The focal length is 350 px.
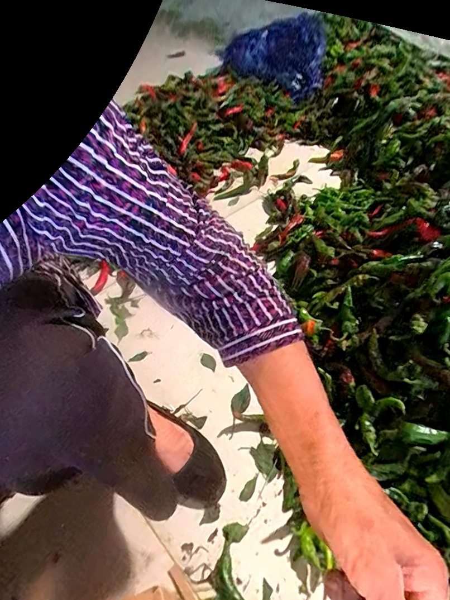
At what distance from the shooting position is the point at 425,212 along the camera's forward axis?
2.152ft

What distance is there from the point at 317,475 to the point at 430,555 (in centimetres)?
7.6

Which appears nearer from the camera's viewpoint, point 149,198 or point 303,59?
point 149,198

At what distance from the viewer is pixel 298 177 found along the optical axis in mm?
1189

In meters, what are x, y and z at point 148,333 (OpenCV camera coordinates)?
(-0.166, 0.074, 0.769)

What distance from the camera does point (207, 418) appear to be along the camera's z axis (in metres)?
0.64

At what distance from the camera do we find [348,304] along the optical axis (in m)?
0.66

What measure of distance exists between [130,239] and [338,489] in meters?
0.23

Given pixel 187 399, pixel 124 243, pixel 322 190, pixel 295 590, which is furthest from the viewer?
pixel 322 190

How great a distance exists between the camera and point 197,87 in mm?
1329

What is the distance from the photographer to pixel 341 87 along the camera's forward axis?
50.63 inches

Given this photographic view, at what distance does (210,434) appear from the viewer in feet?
2.04

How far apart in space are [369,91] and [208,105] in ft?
1.80

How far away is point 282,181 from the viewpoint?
1.17 m

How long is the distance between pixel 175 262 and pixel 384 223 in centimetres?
61.6

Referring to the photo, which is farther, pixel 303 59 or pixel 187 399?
pixel 303 59

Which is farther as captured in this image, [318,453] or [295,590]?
[295,590]

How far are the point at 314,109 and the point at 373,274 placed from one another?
897mm

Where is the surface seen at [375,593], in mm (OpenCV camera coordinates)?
(86, 168, 203)

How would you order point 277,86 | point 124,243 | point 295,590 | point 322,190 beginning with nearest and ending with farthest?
1. point 124,243
2. point 295,590
3. point 322,190
4. point 277,86

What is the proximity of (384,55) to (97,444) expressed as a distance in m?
1.33

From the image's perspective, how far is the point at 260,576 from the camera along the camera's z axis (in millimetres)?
477

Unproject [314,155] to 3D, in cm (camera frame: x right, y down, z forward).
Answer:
(33.7, -54.6, 133.4)
